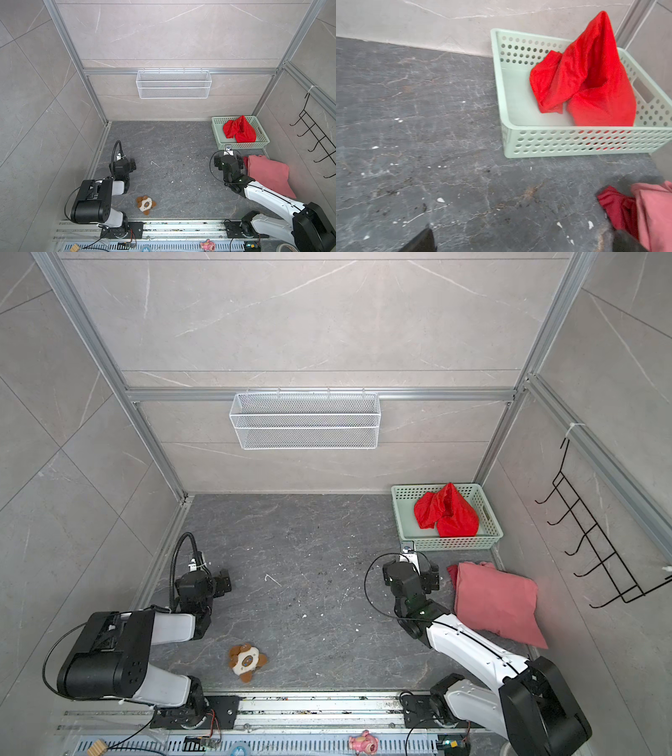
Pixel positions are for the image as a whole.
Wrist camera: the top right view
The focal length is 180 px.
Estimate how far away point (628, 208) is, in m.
0.263
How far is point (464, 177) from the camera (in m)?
0.260
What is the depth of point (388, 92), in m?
0.320
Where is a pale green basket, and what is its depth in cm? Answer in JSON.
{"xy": [585, 143], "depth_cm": 29.4}
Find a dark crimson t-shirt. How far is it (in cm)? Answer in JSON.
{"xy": [618, 209], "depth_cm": 25.9}
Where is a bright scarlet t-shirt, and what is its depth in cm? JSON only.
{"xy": [587, 84], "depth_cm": 35.5}
